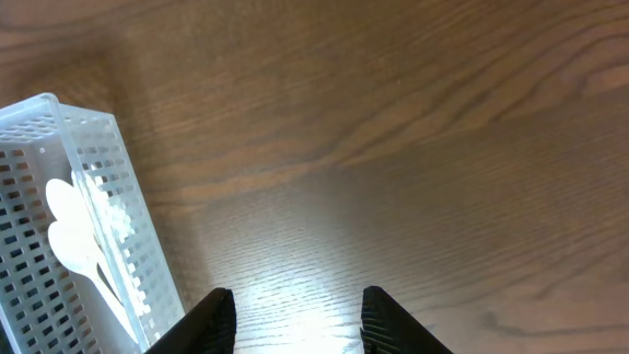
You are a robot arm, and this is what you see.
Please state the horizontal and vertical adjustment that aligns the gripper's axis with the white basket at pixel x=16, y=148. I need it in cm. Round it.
28 cm left and 4 cm down.
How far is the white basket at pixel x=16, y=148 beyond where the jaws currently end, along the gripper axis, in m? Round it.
Around 0.26 m.
